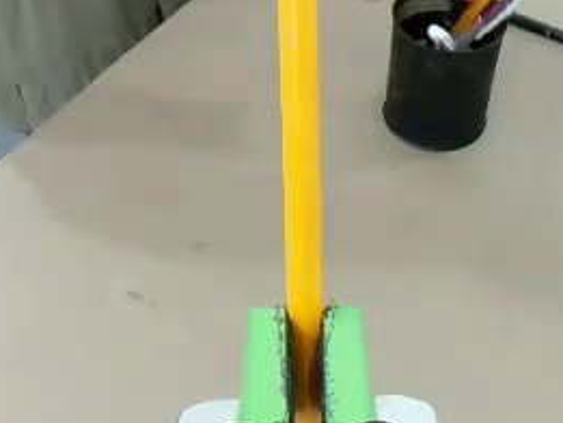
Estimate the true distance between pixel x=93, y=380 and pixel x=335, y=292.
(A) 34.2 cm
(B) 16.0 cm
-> (B)
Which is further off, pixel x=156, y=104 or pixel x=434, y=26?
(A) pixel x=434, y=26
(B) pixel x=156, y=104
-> (B)
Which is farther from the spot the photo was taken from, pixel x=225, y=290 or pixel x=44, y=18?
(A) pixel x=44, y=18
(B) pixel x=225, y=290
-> (A)
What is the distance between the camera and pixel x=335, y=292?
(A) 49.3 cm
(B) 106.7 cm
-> (A)
